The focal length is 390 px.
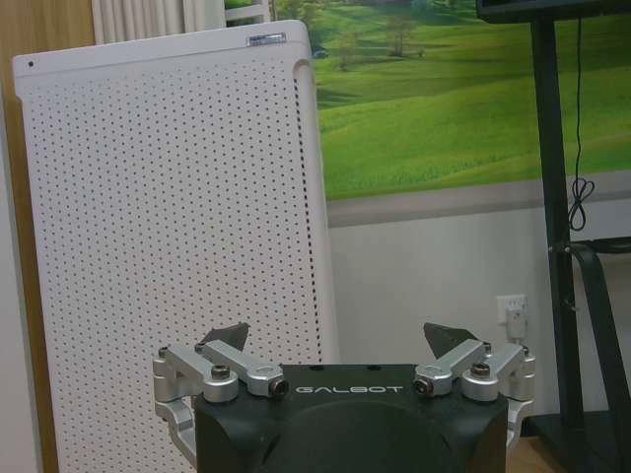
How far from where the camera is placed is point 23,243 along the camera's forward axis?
762 millimetres

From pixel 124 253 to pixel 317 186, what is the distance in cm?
37.1

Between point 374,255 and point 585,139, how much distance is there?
2.290ft

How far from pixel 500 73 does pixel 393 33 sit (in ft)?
1.097

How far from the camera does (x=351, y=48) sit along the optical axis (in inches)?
45.83

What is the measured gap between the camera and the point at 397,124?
3.806 ft

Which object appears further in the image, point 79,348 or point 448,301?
point 448,301

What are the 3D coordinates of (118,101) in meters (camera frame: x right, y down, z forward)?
(-0.357, -0.252, 0.696)

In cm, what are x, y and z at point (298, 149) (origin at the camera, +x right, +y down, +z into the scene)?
(-3.2, -16.0, 67.4)

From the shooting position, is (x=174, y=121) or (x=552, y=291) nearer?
(x=174, y=121)

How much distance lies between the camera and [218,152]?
68.4 centimetres

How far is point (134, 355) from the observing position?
0.705 meters

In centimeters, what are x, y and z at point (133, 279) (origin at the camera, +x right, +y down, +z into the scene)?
(-33.2, 6.9, 70.2)

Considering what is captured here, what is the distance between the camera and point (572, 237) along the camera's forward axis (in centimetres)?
113.5

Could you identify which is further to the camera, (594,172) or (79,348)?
(594,172)

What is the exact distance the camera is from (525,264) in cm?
114.3

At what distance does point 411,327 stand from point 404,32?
888 millimetres

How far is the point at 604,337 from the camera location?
2.834 feet

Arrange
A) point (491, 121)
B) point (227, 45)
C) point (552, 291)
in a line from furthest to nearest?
point (491, 121)
point (552, 291)
point (227, 45)

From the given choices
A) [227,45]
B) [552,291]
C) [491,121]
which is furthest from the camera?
[491,121]

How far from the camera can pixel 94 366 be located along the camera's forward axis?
0.713m

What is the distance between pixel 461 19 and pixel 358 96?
1.227ft

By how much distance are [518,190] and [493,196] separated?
0.239 feet
